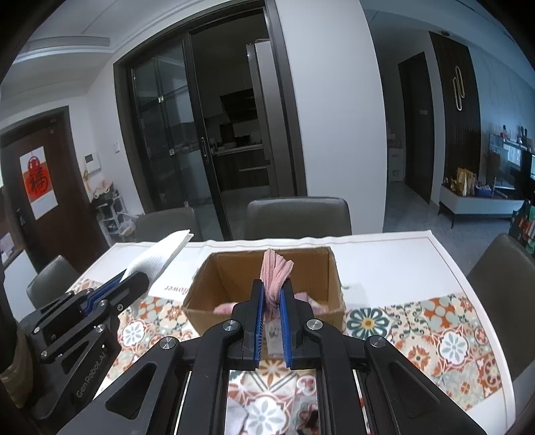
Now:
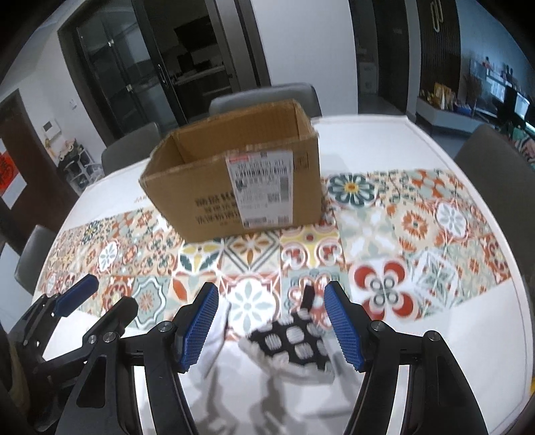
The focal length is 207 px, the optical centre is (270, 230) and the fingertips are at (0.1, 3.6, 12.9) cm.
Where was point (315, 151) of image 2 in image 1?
[340, 316]
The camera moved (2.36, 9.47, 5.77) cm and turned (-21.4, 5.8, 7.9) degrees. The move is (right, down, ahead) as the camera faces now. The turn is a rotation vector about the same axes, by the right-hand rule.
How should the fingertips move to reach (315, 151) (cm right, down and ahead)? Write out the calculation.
Same point in image 1: (340, 316)
Lens distortion: too large to triangulate
Estimated depth ≈ 21.1 cm
Right of the camera ≈ 5.0 cm
Down from the camera ≈ -8.6 cm
Offset = (right, down, depth) − fingertips = (5.0, -8.6, 21.1) − (0.1, 3.6, 12.9) = (4.9, -12.2, 8.2) cm
If I closed now, would that point be between the fingertips? no
